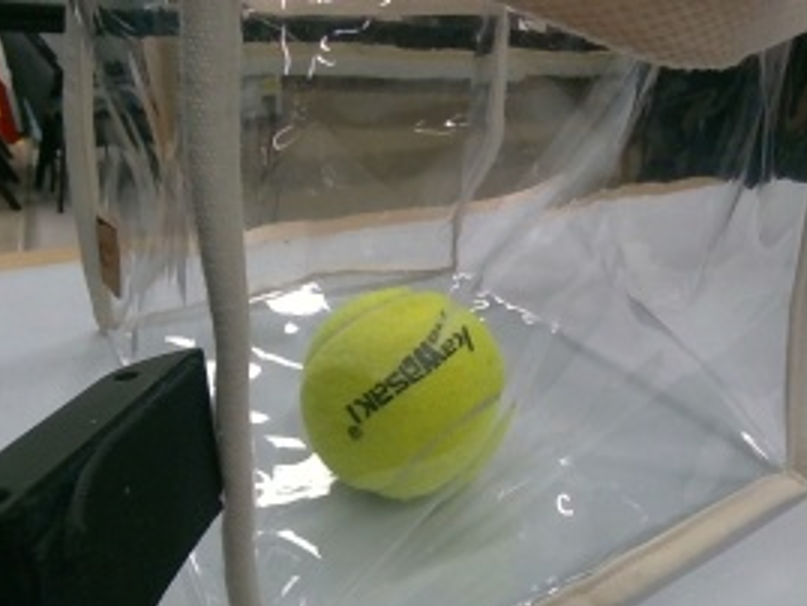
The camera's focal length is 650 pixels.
(1) What's the actual width across the ball? Give it in centimeters.
Solution: 6.0
(2) Tell me the distance from the camera to the ball. Give it in centimeters.
Solution: 18.7
(3) Compute the depth of the bag in camera coordinates. Give it in centimeters.
Solution: 39.6
